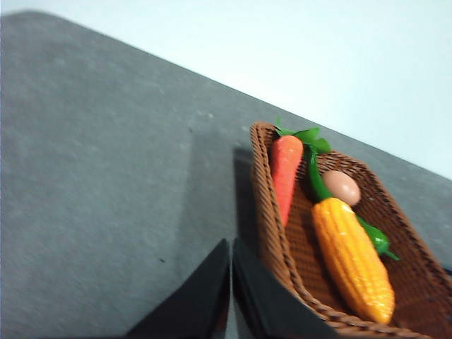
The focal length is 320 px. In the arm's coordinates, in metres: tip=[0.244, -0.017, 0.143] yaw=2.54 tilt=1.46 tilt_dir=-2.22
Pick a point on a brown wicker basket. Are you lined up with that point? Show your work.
Brown wicker basket: pixel (424, 305)
Going straight down, the gripper lands: below the picture
Error right in the picture ≈ 0.235 m
Error up in the picture ≈ 0.114 m
Picture right, in the arm's axes = (cos(yaw), sin(yaw)) = (cos(2.54), sin(2.54)) = (-0.824, 0.566)
Picture up, in the arm's axes = (-sin(yaw), cos(yaw)) = (-0.566, -0.824)
Move = error right × picture right + error up × picture up = 0.235 × (-0.824, 0.566) + 0.114 × (-0.566, -0.824) = (-0.258, 0.039) m
New position = tip + move = (0.244, -0.017) + (-0.258, 0.039) = (-0.014, 0.022) m
Distance to move = √((-0.258)² + 0.039²) = 0.261 m
Lined up (within 0.02 m)? 0.261 ≥ 0.02, so no
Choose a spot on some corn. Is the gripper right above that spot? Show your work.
Corn: pixel (357, 270)
Going straight down, the gripper lands: below the picture
Error right in the picture ≈ 0.150 m
Error up in the picture ≈ 0.112 m
Picture right, in the arm's axes = (cos(yaw), sin(yaw)) = (cos(2.54), sin(2.54)) = (-0.824, 0.566)
Picture up, in the arm's axes = (-sin(yaw), cos(yaw)) = (-0.566, -0.824)
Move = error right × picture right + error up × picture up = 0.150 × (-0.824, 0.566) + 0.112 × (-0.566, -0.824) = (-0.187, -0.007) m
New position = tip + move = (0.244, -0.017) + (-0.187, -0.007) = (0.057, -0.024) m
Distance to move = √((-0.187)² + (-0.007)²) = 0.187 m
Lined up (within 0.02 m)? 0.187 ≥ 0.02, so no
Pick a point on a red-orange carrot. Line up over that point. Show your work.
Red-orange carrot: pixel (286, 155)
Going straight down, the gripper lands: below the picture
Error right in the picture ≈ 0.094 m
Error up in the picture ≈ 0.260 m
Picture right, in the arm's axes = (cos(yaw), sin(yaw)) = (cos(2.54), sin(2.54)) = (-0.824, 0.566)
Picture up, in the arm's axes = (-sin(yaw), cos(yaw)) = (-0.566, -0.824)
Move = error right × picture right + error up × picture up = 0.094 × (-0.824, 0.566) + 0.260 × (-0.566, -0.824) = (-0.225, -0.161) m
New position = tip + move = (0.244, -0.017) + (-0.225, -0.161) = (0.019, -0.178) m
Distance to move = √((-0.225)² + (-0.161)²) = 0.277 m
Lined up already (within 0.02 m)? 0.277 ≥ 0.02, so no
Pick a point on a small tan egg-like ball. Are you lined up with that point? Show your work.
Small tan egg-like ball: pixel (344, 188)
Going straight down, the gripper lands: below the picture
Error right in the picture ≈ 0.191 m
Error up in the picture ≈ 0.269 m
Picture right, in the arm's axes = (cos(yaw), sin(yaw)) = (cos(2.54), sin(2.54)) = (-0.824, 0.566)
Picture up, in the arm's axes = (-sin(yaw), cos(yaw)) = (-0.566, -0.824)
Move = error right × picture right + error up × picture up = 0.191 × (-0.824, 0.566) + 0.269 × (-0.566, -0.824) = (-0.310, -0.114) m
New position = tip + move = (0.244, -0.017) + (-0.310, -0.114) = (-0.066, -0.131) m
Distance to move = √((-0.310)² + (-0.114)²) = 0.330 m
Lined up (within 0.02 m)? 0.330 ≥ 0.02, so no
